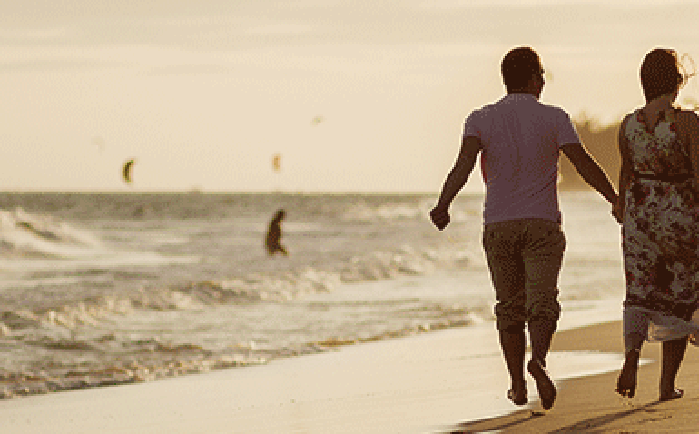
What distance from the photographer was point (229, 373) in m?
20.2

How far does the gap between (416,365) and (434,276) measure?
23.3 metres

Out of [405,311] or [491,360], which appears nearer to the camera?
[491,360]

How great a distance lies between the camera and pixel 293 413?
15.0 metres

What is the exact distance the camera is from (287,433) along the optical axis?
529 inches

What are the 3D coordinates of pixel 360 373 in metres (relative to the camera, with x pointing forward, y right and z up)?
(18.74, 0.08, -1.21)

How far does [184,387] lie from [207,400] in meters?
1.75

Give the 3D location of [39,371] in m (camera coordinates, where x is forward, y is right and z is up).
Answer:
(21.29, -2.73, -1.36)

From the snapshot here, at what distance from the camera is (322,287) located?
3835 cm

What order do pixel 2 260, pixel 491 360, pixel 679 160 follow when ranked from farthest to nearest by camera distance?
1. pixel 2 260
2. pixel 491 360
3. pixel 679 160

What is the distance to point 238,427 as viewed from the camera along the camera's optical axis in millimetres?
14148

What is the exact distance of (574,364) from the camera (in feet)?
60.6

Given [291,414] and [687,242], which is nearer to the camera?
[687,242]

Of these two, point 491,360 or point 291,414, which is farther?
point 491,360

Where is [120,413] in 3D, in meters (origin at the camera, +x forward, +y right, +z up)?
(16.21, -1.53, -1.31)

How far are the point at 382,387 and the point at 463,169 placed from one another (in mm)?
4640

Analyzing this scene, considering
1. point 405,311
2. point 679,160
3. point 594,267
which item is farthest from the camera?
point 594,267

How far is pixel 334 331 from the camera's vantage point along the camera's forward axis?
85.3ft

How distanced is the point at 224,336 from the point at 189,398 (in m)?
8.32

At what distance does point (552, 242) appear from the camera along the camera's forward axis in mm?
12065

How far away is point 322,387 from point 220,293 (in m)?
18.2

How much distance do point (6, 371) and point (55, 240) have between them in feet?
182

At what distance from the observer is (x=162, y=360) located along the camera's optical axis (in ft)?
73.1
